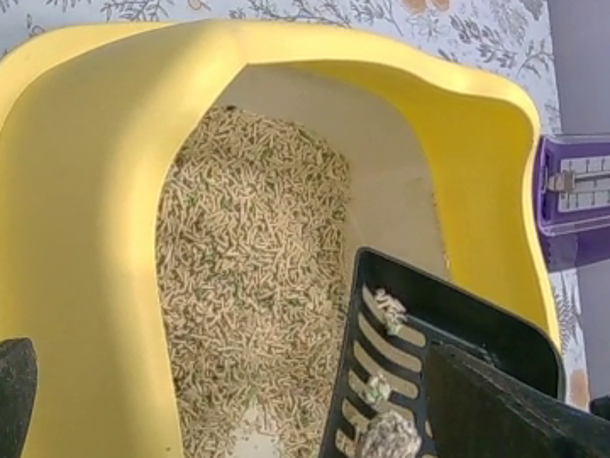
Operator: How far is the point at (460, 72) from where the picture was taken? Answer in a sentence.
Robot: Measured from the camera, the point at (460, 72) is 304 mm away.
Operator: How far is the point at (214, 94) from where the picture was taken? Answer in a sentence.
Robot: Measured from the camera, the point at (214, 94) is 183 mm away.
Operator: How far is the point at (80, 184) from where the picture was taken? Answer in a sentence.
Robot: Measured from the camera, the point at (80, 184) is 182 mm away.
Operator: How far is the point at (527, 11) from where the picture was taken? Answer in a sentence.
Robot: Measured from the camera, the point at (527, 11) is 702 mm away.
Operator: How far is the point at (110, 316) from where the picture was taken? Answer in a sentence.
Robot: Measured from the camera, the point at (110, 316) is 174 mm away.
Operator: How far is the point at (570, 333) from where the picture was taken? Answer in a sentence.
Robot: Measured from the camera, the point at (570, 333) is 684 mm away.
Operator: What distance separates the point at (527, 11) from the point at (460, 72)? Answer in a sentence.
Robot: The point at (527, 11) and the point at (460, 72) are 452 mm apart.
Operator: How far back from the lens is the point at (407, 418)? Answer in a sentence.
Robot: The image puts the point at (407, 418) at a depth of 240 mm.
